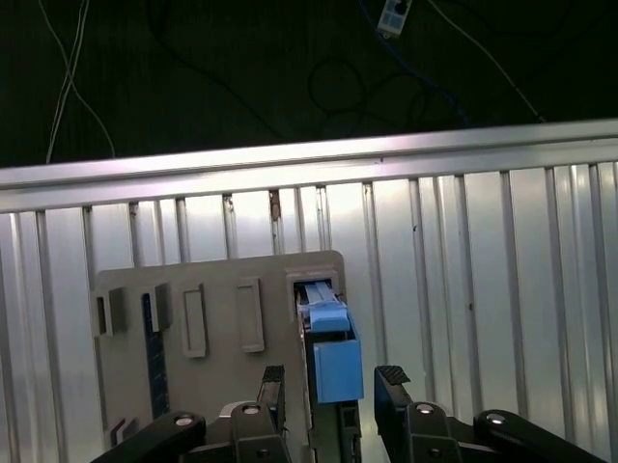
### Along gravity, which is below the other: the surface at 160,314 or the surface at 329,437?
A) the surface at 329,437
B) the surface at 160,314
B

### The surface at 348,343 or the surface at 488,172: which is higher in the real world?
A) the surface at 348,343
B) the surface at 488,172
A

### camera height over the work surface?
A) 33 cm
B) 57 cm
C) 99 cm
A

